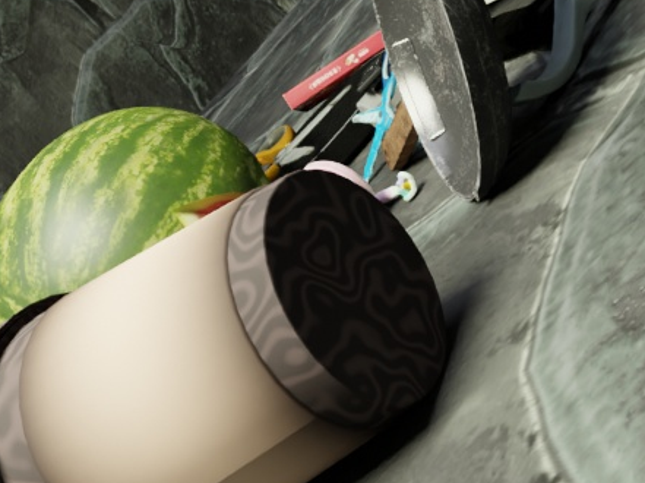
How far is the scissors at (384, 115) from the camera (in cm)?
113.1
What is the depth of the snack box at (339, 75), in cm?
148.3
